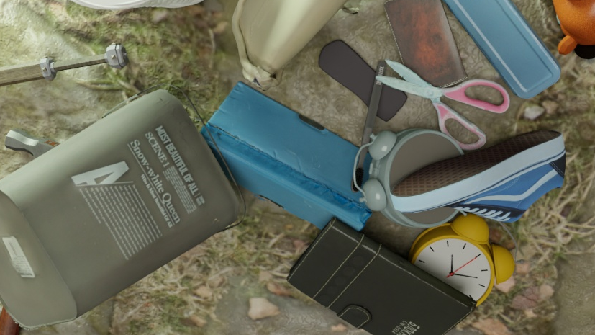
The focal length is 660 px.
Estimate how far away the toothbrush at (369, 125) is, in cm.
81.2
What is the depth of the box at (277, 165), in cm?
84.6
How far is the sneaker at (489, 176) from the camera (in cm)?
78.0
